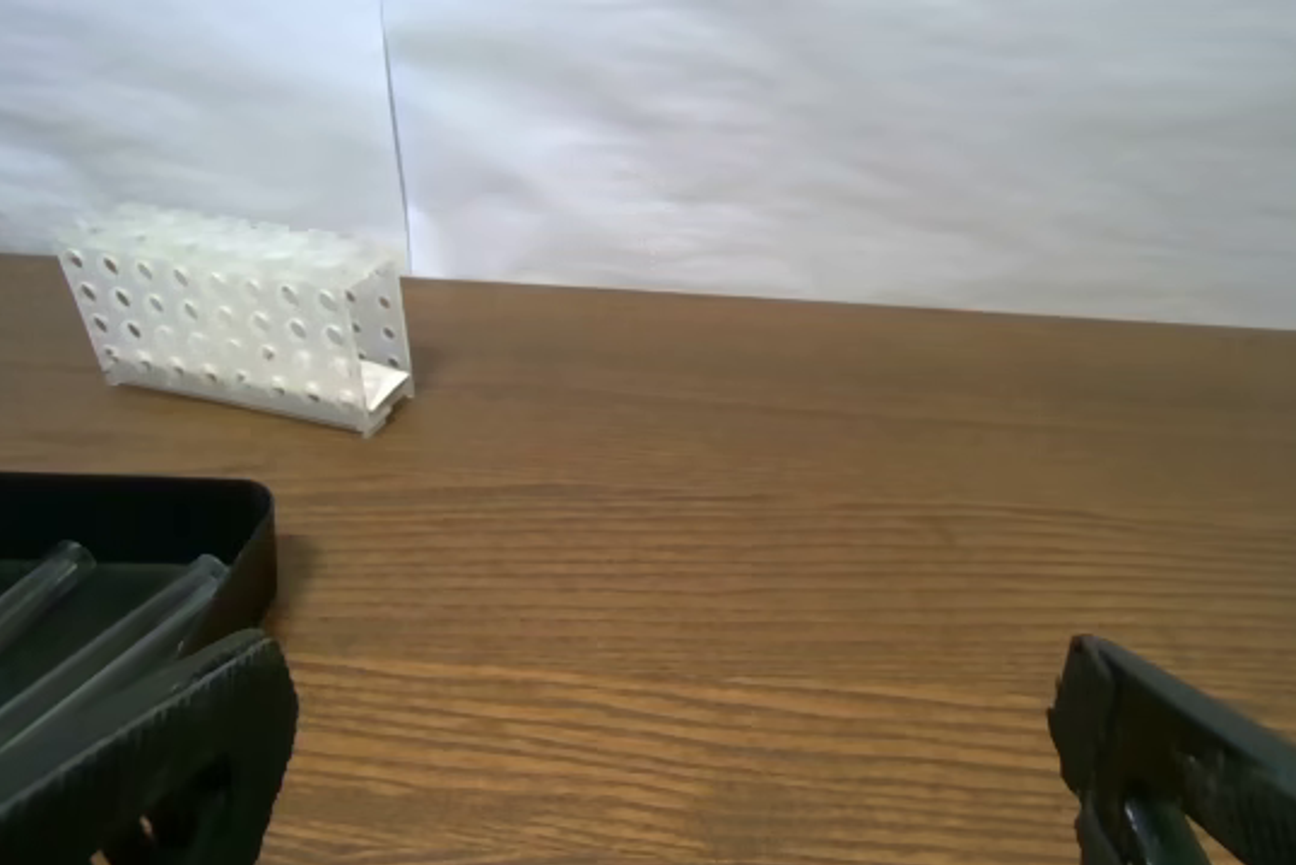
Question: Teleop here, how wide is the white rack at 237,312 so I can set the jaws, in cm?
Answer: 10.6

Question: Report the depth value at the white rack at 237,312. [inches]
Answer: 17.5

